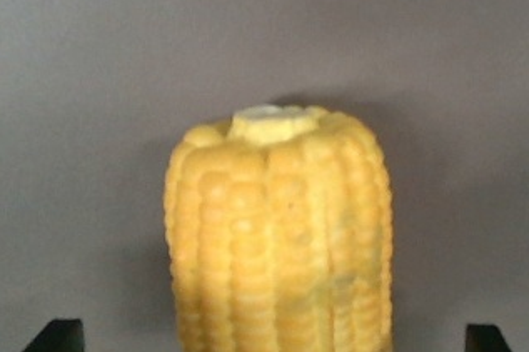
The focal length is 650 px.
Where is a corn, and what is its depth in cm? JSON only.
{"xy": [279, 202], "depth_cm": 13.1}
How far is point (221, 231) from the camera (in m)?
0.132
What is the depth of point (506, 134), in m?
0.170
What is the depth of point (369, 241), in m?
0.139
